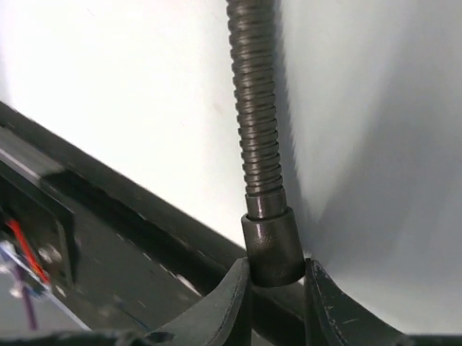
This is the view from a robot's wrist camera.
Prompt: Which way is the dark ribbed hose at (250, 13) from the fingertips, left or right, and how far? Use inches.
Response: 0.4 inches to the left.

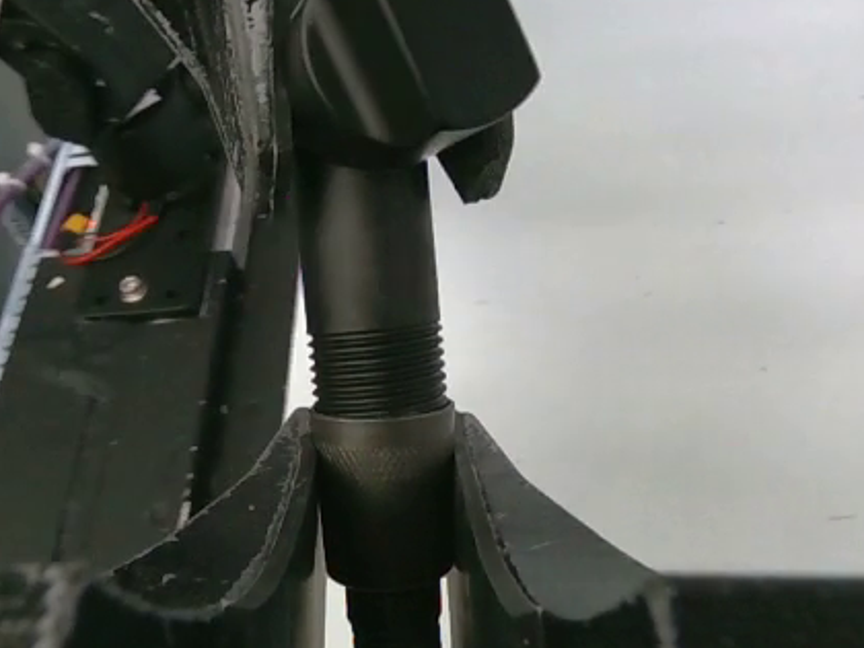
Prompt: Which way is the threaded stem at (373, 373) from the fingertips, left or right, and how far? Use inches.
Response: 0.1 inches to the left.

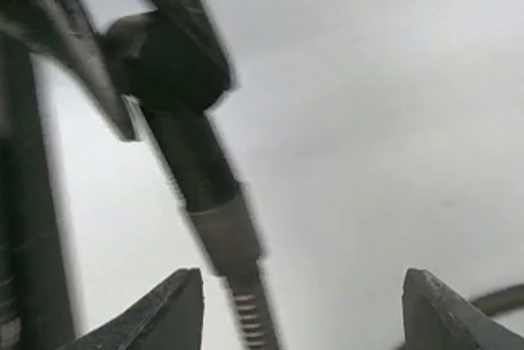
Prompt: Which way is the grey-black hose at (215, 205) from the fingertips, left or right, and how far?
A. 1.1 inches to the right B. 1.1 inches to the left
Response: B

